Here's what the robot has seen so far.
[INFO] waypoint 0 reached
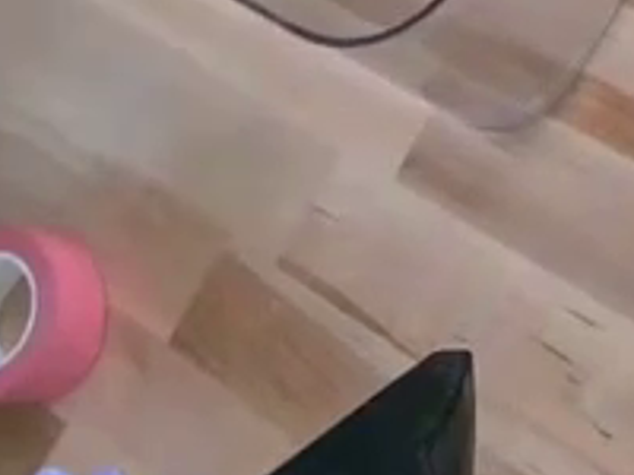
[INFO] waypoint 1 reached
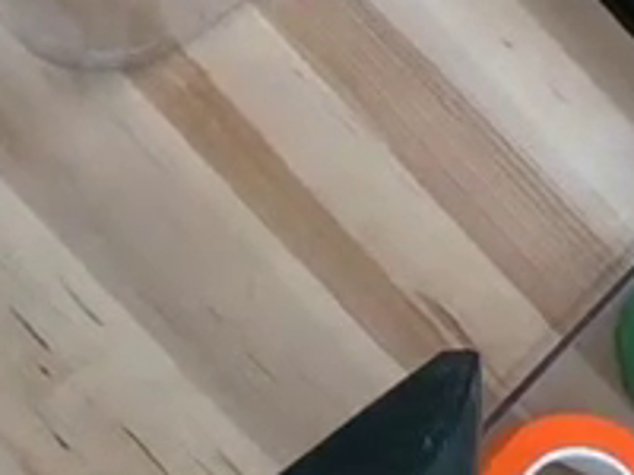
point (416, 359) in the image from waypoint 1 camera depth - 30.4 cm
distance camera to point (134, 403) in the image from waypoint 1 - 29.0 cm
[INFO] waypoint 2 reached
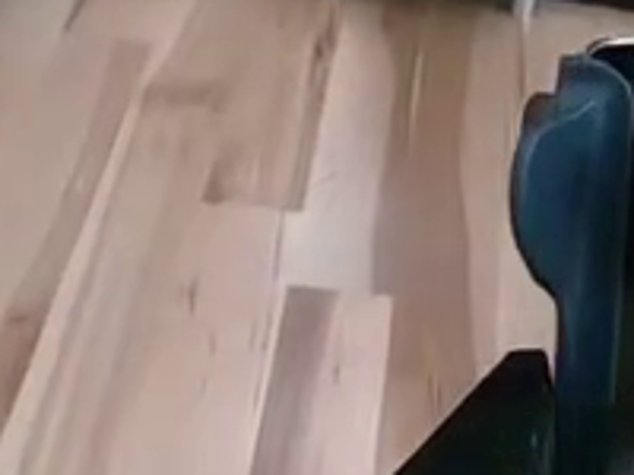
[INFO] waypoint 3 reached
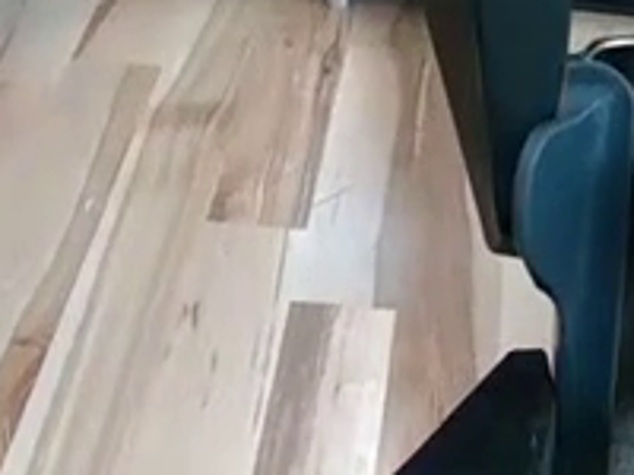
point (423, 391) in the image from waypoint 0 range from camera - 9.5 cm
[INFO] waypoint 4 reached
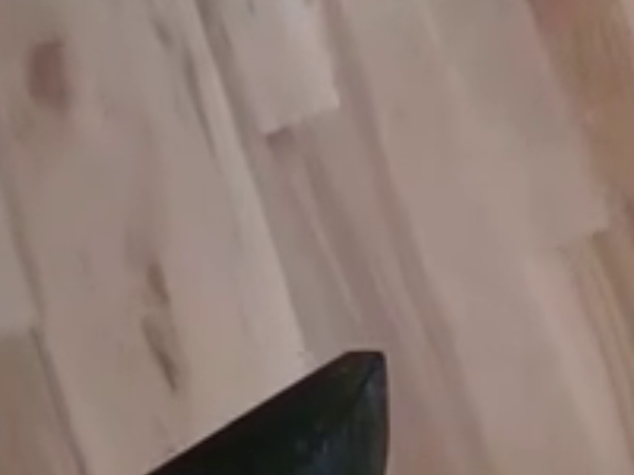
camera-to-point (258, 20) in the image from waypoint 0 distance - 39.4 cm
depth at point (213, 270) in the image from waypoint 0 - 38.0 cm
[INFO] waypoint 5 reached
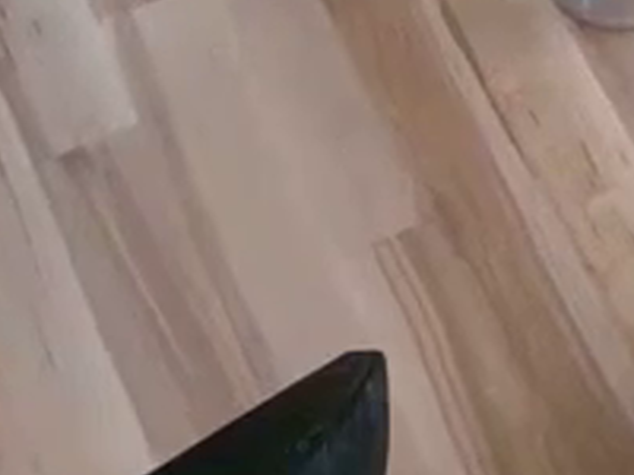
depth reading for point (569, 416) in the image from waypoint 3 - 9.2 cm
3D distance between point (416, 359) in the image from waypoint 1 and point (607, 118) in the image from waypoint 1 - 10.6 cm
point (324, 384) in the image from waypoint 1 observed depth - 29.8 cm
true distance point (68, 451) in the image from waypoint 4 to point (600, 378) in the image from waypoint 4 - 20.1 cm
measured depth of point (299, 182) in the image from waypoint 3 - 49.1 cm
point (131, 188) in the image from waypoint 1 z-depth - 30.4 cm
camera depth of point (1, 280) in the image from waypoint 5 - 42.6 cm
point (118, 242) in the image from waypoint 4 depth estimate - 43.3 cm
